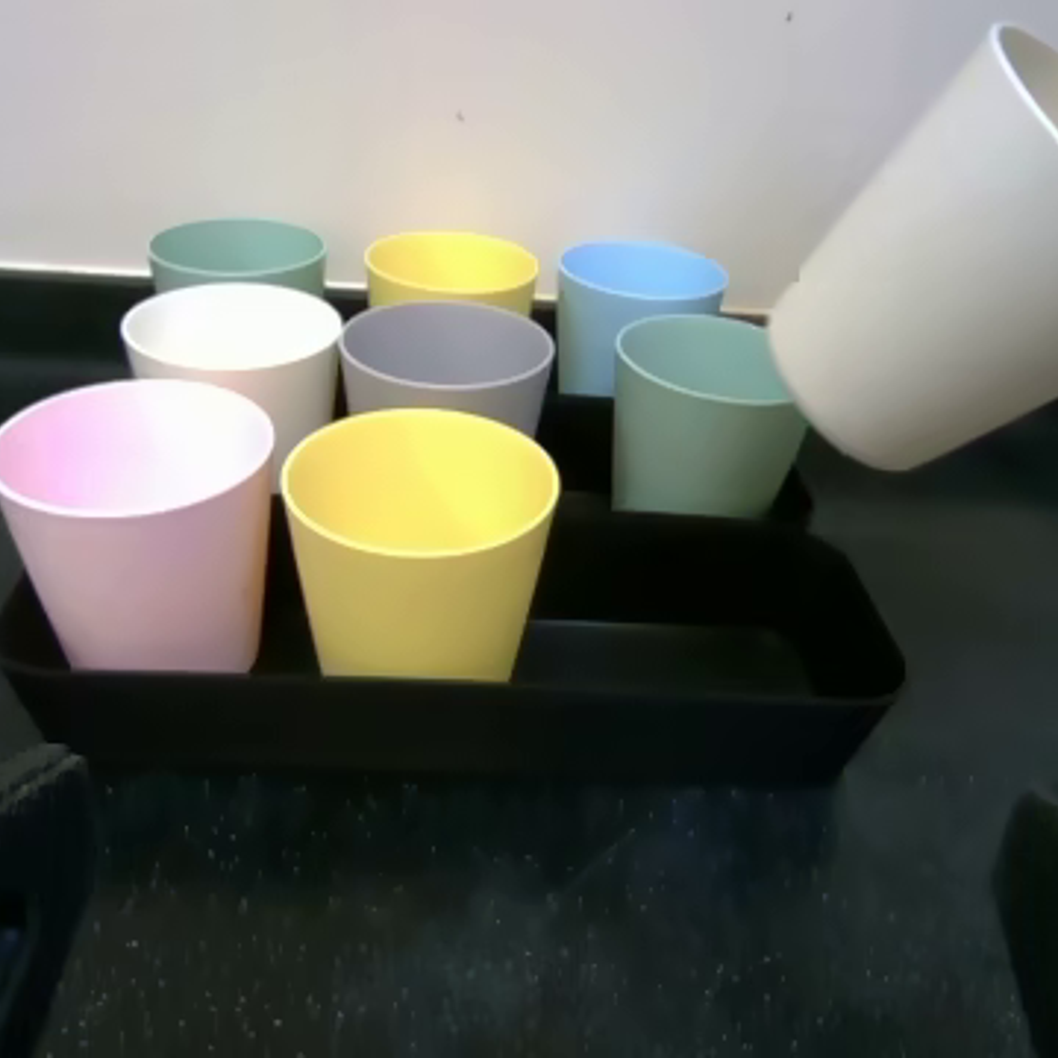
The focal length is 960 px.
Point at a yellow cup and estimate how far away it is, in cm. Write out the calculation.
Pixel: (421, 486)
Edges: (414, 674), (424, 410)
Span in the image = sqrt((424 - 414)^2 + (674 - 410)^2) = 264 px
Physical span: about 8.4 cm
Distance = focal length * physical span / span in the image = 960 * 8.4 / 264 = 30.5 cm
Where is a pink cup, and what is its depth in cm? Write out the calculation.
Pixel: (127, 465)
Edges: (127, 383), (127, 668)
Span in the image = 668 - 383 = 285 px
Physical span: about 8.6 cm
Distance = focal length * physical span / span in the image = 960 * 8.6 / 285 = 29.0 cm
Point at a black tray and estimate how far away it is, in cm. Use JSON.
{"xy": [709, 662], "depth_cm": 34.9}
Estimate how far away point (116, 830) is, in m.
0.272
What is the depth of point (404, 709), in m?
0.275
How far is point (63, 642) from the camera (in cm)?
28.0
